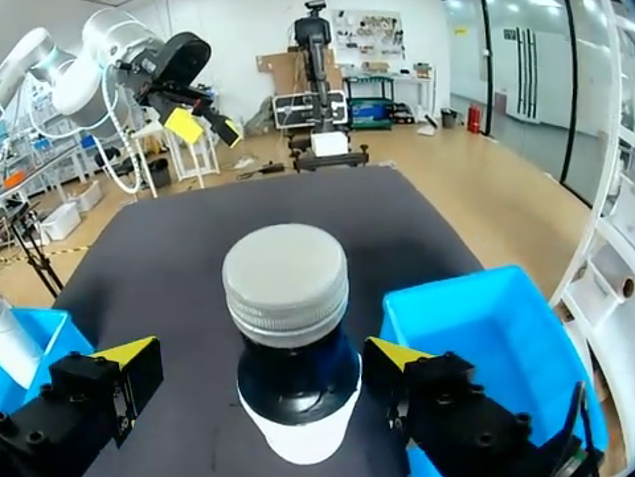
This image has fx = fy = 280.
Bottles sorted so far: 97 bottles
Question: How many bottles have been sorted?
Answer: 97 bottles have been sorted so far.

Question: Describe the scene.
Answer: A dark bottle with a pale screw cap stands on a dark table between black and yellow gripper fingers, with a blue bin on either side. Behind it is a bright workshop with a white robot arm on the left, another robot in the middle and glass panels on the right.

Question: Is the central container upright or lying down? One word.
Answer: Upright

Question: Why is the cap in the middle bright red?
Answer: The cap isn't red; it's white or pale grey.

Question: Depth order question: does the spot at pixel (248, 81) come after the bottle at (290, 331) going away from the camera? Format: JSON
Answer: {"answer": true}

